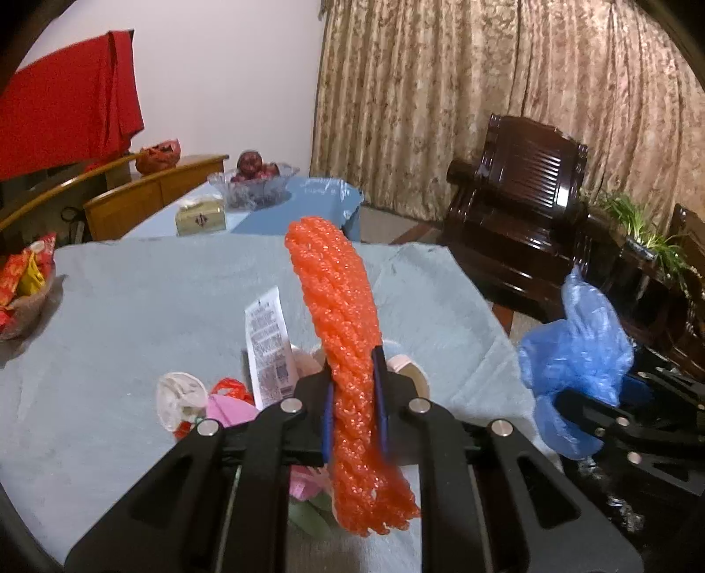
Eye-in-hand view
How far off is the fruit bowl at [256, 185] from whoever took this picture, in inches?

I'd estimate 24.8 inches.

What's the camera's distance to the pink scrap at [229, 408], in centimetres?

The camera is 15.0 centimetres from the pink scrap at [229, 408].

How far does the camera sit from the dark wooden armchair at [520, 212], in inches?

Around 56.0 inches.

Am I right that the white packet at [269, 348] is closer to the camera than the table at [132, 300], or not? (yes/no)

yes

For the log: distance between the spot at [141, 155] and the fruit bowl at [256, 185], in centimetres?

Best guess: 89.9 centimetres.

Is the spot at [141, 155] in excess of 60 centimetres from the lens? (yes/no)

yes

